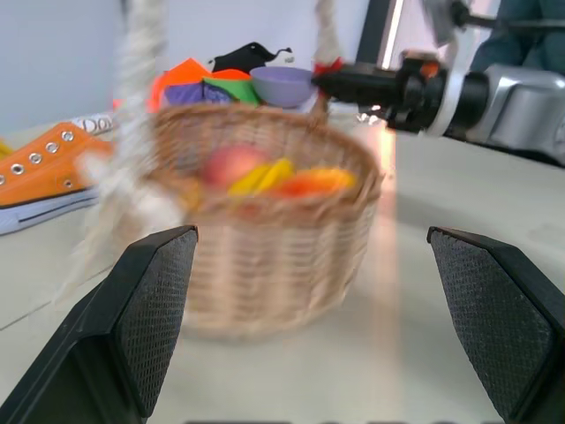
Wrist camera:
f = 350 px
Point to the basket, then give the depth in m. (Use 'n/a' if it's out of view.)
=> column 265, row 230, 0.180 m
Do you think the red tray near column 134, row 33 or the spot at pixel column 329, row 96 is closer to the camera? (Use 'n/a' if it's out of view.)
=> n/a
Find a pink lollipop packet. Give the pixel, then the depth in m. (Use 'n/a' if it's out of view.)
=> n/a
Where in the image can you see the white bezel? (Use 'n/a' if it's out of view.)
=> n/a
